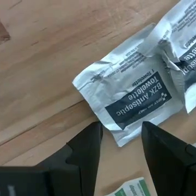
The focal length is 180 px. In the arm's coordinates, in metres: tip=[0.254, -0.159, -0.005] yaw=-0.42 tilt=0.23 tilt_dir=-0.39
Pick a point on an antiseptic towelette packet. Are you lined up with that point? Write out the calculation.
Antiseptic towelette packet: at (129, 95)
Going straight down, the gripper lands at: (122, 130)
Gap right in the picture ≈ 0.001 m
Gap up in the picture ≈ 0.025 m
Picture right, in the arm's axes = (cos(yaw), sin(yaw)) = (cos(-0.42), sin(-0.42)) = (0.913, -0.408)
Picture up, in the arm's axes = (-sin(yaw), cos(yaw)) = (0.408, 0.913)
Move = gap right · picture right + gap up · picture up = 0.001 · (0.913, -0.408) + 0.025 · (0.408, 0.913) = (0.011, 0.022) m
Target = tip + move = (0.254, -0.159) + (0.011, 0.022) = (0.265, -0.137) m
Distance to move = √(0.011² + 0.022²) = 0.025 m
Lined up (within 0.02 m)? 0.025 ≥ 0.02, so no
